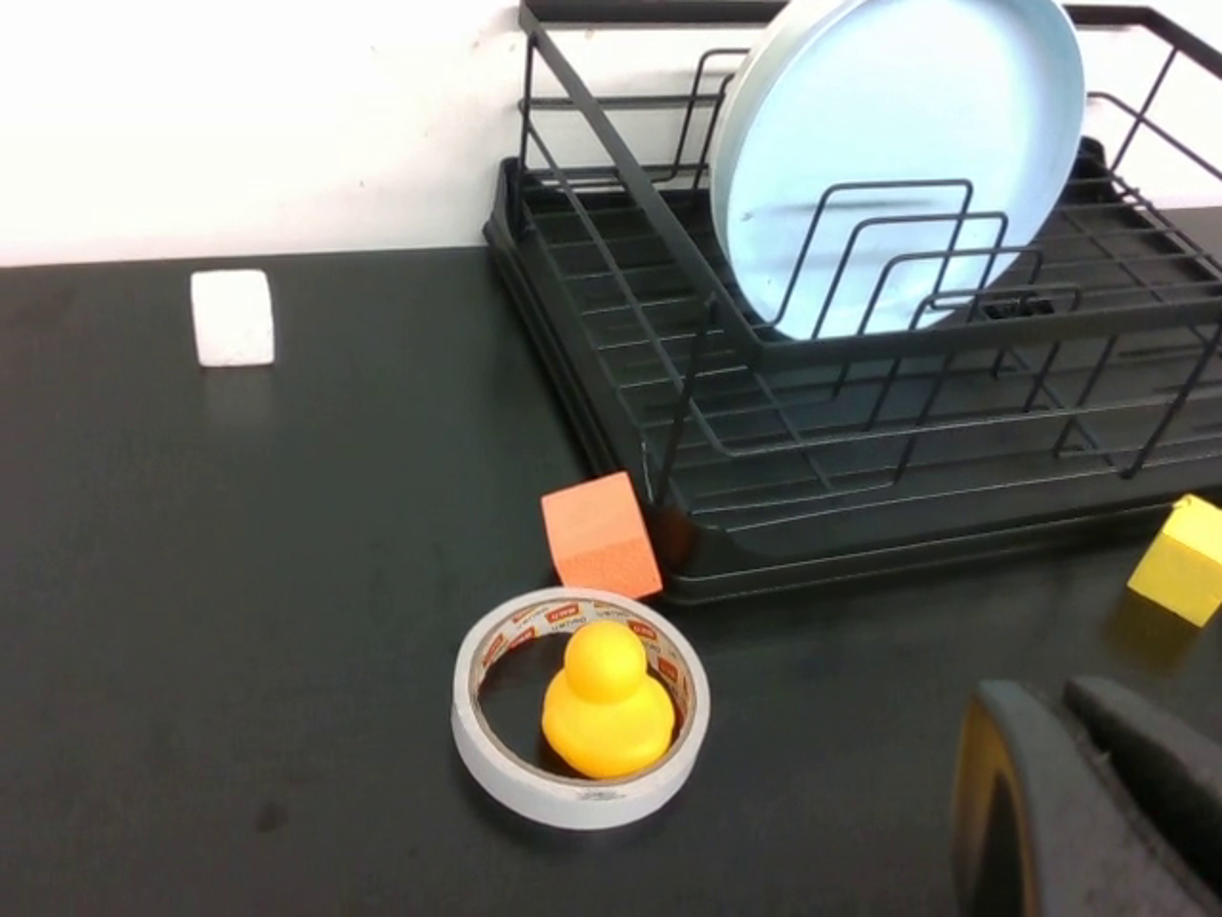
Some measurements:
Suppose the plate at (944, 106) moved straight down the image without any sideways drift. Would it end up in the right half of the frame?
yes
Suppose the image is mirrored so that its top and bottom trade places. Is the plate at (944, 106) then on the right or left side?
right
